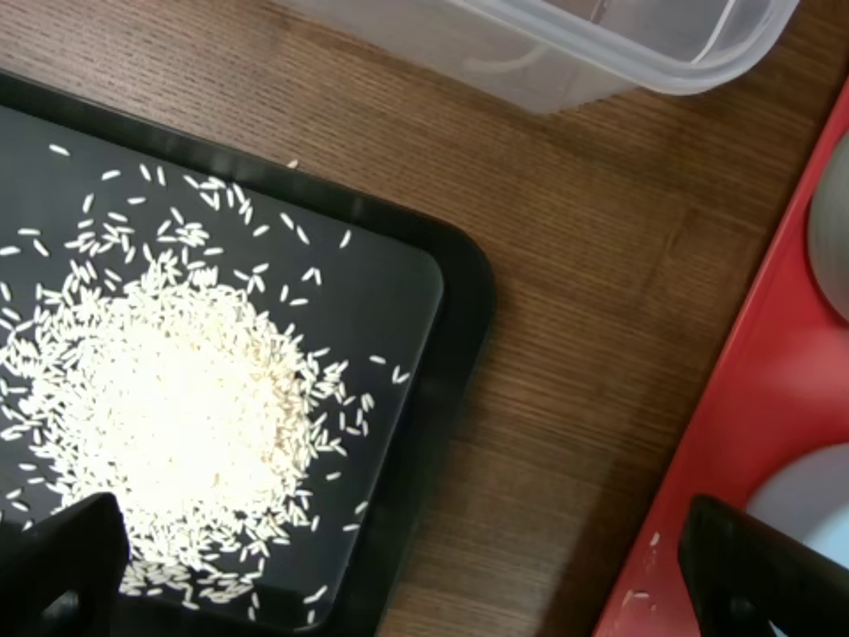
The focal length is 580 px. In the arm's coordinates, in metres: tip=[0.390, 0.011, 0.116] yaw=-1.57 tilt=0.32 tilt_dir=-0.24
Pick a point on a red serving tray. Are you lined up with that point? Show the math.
Red serving tray: at (814, 388)
Spot straight below the gripper: (378, 362)
Offset right in the picture ≈ 0.183 m
Offset up in the picture ≈ -0.015 m
Picture right, in the arm's axes = (cos(yaw), sin(yaw)) = (cos(-1.57), sin(-1.57)) = (0.001, -1.000)
Picture up, in the arm's axes = (-sin(yaw), cos(yaw)) = (1.000, 0.001)
Move = offset right × picture right + offset up × picture up = 0.183 × (0.001, -1.000) + (-0.015) × (1.000, 0.001) = (-0.015, -0.183) m
Target = tip + move = (0.390, 0.011) + (-0.015, -0.183) = (0.375, -0.172) m
Distance to move = √((-0.015)² + (-0.183)²) = 0.184 m
Lined up (within 0.02 m)? 0.184 ≥ 0.02, so no
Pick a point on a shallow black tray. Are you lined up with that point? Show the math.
Shallow black tray: at (448, 292)
Spot straight below the gripper: (378, 362)
Offset right in the picture ≈ 0.026 m
Offset up in the picture ≈ 0.026 m
Picture right, in the arm's axes = (cos(yaw), sin(yaw)) = (cos(-1.57), sin(-1.57)) = (0.001, -1.000)
Picture up, in the arm's axes = (-sin(yaw), cos(yaw)) = (1.000, 0.001)
Move = offset right × picture right + offset up × picture up = 0.026 × (0.001, -1.000) + 0.026 × (1.000, 0.001) = (0.026, -0.026) m
Target = tip + move = (0.390, 0.011) + (0.026, -0.026) = (0.416, -0.015) m
Distance to move = √(0.026² + (-0.026)²) = 0.037 m
Lined up (within 0.02 m)? 0.037 ≥ 0.02, so no
